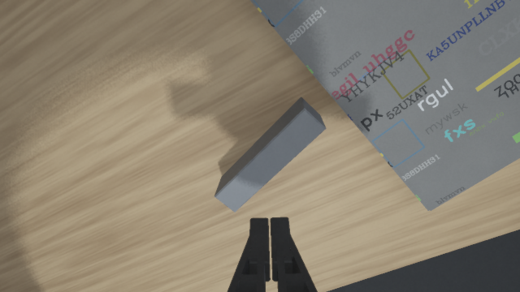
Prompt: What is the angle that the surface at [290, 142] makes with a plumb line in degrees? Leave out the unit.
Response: 90

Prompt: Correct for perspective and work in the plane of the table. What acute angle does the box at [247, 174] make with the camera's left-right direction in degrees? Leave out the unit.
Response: 48

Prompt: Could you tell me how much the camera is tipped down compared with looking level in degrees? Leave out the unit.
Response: 67

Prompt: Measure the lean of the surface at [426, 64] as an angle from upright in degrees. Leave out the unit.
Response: 90

